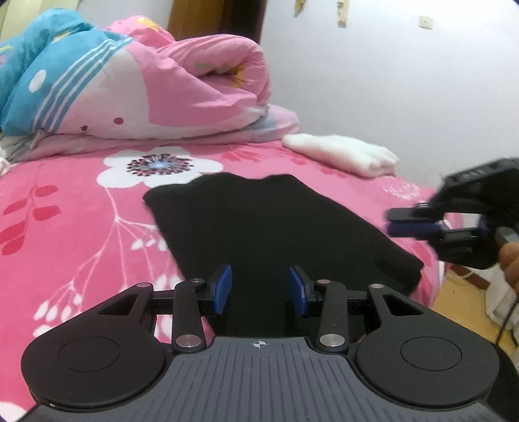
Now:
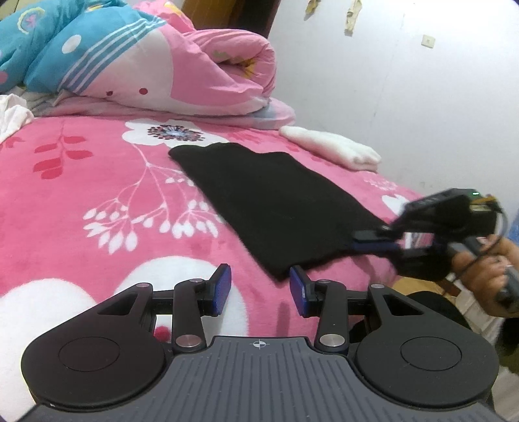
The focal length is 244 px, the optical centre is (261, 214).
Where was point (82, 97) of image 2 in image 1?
[59, 135]
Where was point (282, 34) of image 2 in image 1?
[275, 35]
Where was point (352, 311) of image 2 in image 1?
on the gripper
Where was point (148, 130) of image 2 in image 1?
[128, 165]
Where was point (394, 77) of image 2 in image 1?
[397, 65]
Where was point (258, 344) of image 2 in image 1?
on the gripper
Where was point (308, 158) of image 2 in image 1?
[317, 171]
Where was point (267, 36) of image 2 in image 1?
[257, 39]
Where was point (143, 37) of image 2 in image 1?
[108, 61]
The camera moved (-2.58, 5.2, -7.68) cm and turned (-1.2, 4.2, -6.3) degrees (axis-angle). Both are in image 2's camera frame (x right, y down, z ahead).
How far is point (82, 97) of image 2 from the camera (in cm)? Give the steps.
In image 1: (59, 135)
Lens distortion: too large to triangulate
Depth ≈ 43.6 cm
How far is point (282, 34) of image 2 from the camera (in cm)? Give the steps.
In image 1: (275, 35)
Lens distortion: too large to triangulate
Depth ≈ 169.0 cm
